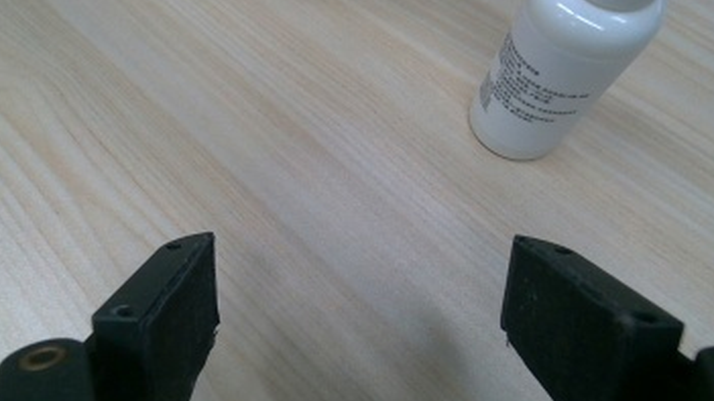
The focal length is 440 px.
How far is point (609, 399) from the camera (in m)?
0.064
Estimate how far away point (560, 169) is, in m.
0.144
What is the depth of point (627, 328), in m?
0.061
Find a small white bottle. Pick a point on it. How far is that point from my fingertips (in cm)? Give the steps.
Where the fingertips would meet: at (351, 253), depth ≈ 11.2 cm
Small white bottle: at (584, 27), depth ≈ 10.0 cm
Forward = object depth - fingertip depth = 10.0 - 11.2 = -1.2 cm
Right of the fingertips ≈ 5.2 cm
Down from the fingertips ≈ -5.2 cm
Distance = sqrt(forward^2 + right^2 + down^2) = sqrt((-1.2)^2 + 5.2^2 + (-5.2)^2) = 7.5 cm
